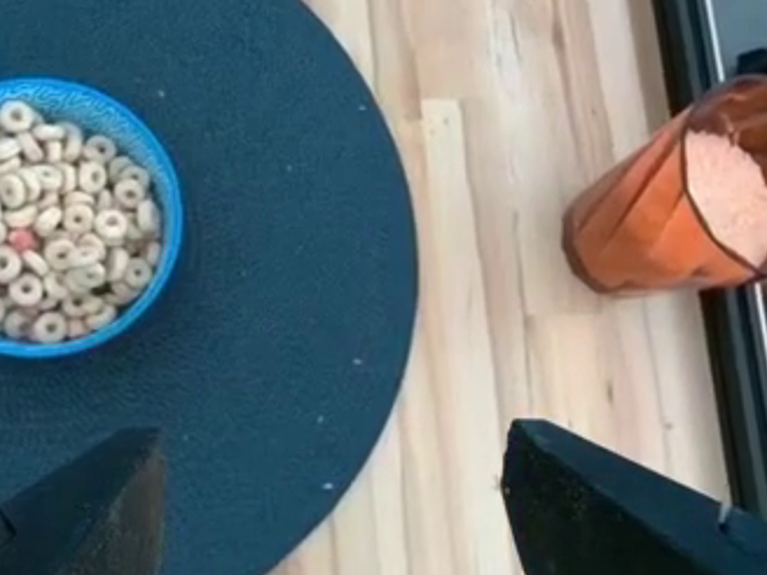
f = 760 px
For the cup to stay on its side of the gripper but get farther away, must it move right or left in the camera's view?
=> right
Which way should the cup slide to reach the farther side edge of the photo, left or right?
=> left
